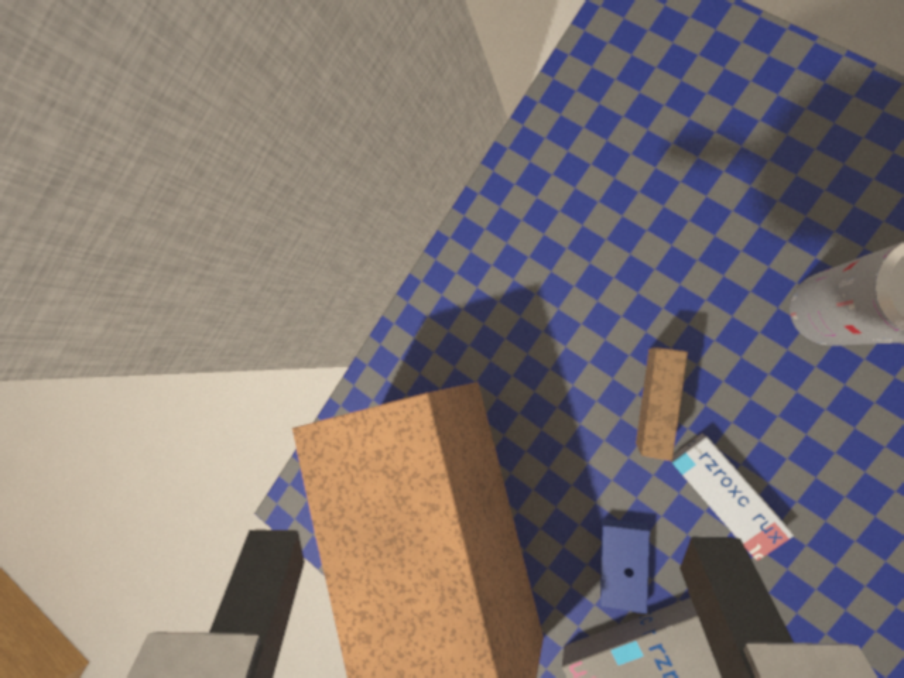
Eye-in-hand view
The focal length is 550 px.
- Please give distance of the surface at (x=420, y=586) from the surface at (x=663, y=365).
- 21.2 centimeters
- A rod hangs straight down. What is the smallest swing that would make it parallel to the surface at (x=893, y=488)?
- 90 deg
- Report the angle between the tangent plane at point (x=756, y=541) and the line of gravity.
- 90 deg
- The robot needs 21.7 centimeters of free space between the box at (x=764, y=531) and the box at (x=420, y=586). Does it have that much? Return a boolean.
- false
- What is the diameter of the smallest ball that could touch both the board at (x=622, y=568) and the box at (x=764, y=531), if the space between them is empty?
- 4.5 centimeters
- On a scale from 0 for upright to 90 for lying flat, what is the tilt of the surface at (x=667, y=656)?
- 90 deg
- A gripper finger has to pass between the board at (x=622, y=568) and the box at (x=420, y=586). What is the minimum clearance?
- 5.2 centimeters
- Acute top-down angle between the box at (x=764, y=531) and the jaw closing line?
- 49 deg
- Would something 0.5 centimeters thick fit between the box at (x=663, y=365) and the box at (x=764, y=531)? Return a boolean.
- true
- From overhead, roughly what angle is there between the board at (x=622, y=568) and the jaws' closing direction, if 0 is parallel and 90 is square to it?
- 88 deg
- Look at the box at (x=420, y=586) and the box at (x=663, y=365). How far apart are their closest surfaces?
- 10.9 centimeters
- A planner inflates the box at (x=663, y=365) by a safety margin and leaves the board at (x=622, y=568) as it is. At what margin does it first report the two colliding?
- 5.9 centimeters
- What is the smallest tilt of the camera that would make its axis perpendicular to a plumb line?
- 75 deg
